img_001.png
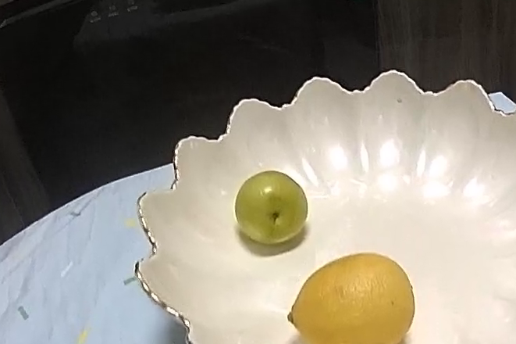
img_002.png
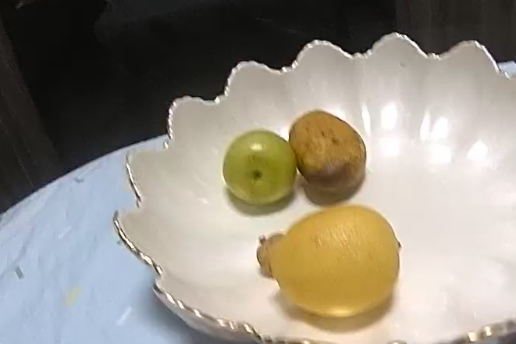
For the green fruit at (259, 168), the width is 4.7 cm.
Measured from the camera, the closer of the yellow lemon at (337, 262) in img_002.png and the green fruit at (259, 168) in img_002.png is the yellow lemon.
